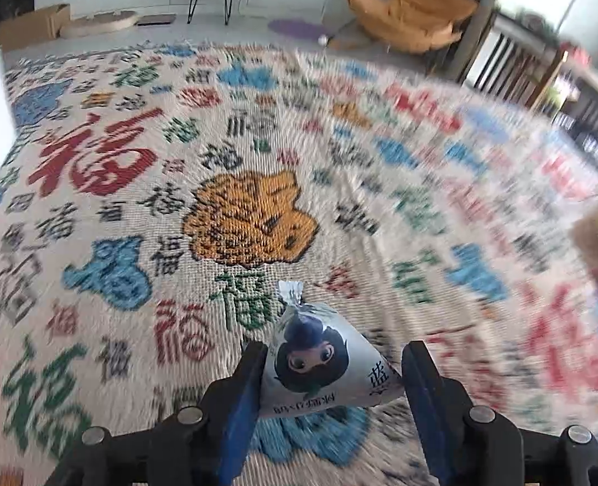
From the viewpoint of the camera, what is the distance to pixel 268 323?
189 millimetres

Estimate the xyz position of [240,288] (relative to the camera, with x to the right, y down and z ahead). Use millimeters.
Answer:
(-35, 27, 199)

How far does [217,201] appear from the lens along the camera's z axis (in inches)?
9.41

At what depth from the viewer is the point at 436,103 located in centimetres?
45.8

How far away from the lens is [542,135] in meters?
0.542

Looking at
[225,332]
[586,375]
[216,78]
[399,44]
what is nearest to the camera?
[225,332]

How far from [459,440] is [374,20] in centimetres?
195.5

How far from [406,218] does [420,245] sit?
27mm

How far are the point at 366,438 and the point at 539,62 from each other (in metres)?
2.240

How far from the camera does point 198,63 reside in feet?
1.257

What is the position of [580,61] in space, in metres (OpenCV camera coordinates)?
(2.071, -1.452, 1.640)

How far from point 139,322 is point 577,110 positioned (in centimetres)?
303.1

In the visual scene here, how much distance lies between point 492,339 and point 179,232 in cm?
23.0

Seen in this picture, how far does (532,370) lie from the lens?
19.8 cm

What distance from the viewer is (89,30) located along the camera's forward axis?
168.9cm

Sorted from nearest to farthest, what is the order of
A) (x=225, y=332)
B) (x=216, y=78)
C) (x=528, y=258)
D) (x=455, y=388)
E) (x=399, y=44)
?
1. (x=455, y=388)
2. (x=225, y=332)
3. (x=528, y=258)
4. (x=216, y=78)
5. (x=399, y=44)

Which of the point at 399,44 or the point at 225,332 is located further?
the point at 399,44

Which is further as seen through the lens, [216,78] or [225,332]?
[216,78]

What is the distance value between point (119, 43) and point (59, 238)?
2.169 meters

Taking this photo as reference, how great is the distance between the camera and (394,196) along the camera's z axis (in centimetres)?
28.4

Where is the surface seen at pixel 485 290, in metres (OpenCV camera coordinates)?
(0.147, 0.037, 0.238)

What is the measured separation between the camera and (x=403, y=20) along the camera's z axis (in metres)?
1.760

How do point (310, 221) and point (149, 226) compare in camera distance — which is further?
point (310, 221)
